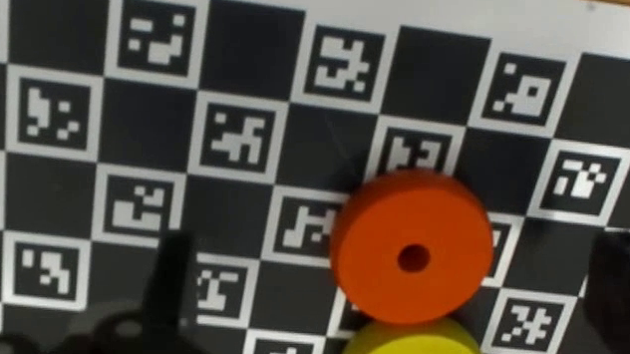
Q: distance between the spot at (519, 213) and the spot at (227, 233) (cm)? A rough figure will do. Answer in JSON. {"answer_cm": 7}
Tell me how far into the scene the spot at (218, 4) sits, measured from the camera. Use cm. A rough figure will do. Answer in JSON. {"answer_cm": 15}
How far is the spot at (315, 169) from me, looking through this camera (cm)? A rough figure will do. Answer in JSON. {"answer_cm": 17}
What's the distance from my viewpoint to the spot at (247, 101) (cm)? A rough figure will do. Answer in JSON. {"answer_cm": 16}
